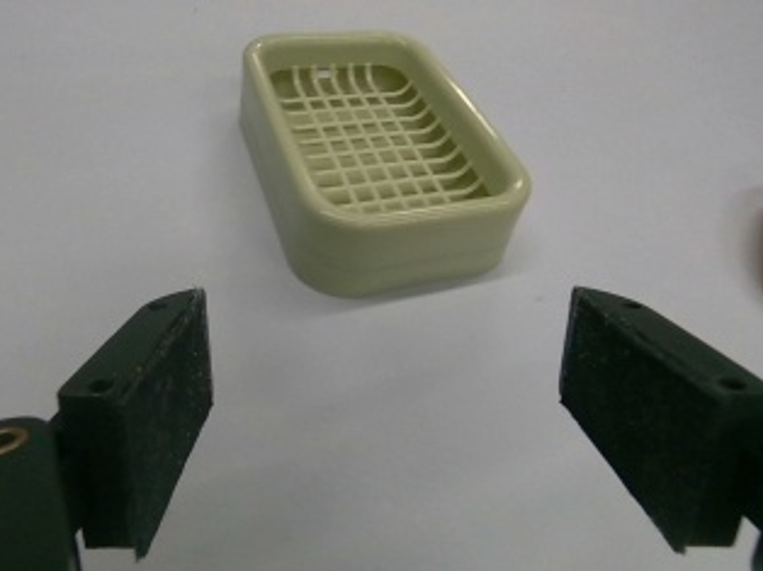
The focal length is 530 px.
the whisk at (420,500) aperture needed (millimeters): not in frame
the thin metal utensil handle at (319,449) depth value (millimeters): not found
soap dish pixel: (382,156)
